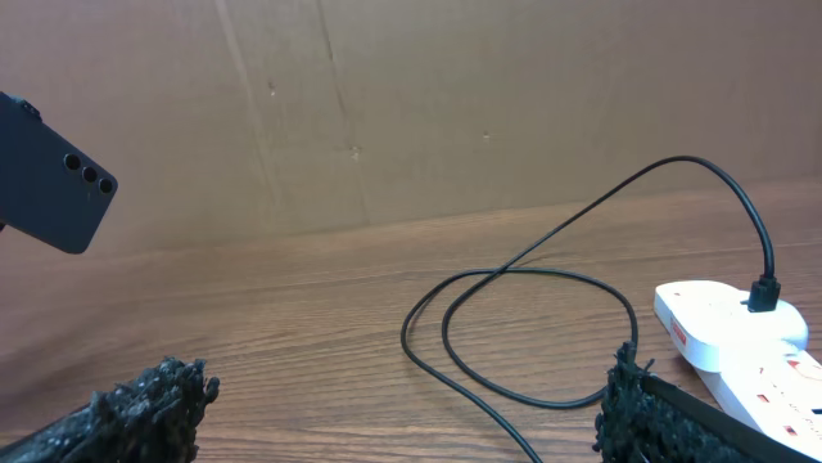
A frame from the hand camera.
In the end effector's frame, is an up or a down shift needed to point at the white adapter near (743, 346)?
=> Down.
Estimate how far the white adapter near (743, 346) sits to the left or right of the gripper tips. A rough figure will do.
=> 0.21m to the right.
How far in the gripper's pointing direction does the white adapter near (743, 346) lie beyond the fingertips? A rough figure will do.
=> 0.14m.
